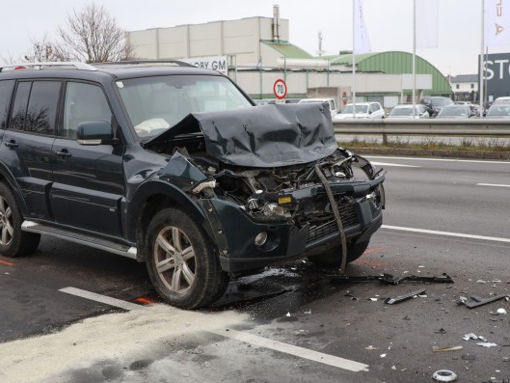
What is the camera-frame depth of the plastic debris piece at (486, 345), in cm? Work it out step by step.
Edge pixels: (476, 343), (496, 346)
True size across the line of sight ≈ 13.4 cm
Size in the image = √((496 − 476)² + (346 − 343)²) = 20 px
Focal length ≈ 750 px
Distance from the camera = focal length × true size ÷ size in the image = 750 × 13.4 ÷ 20 = 502.5 cm
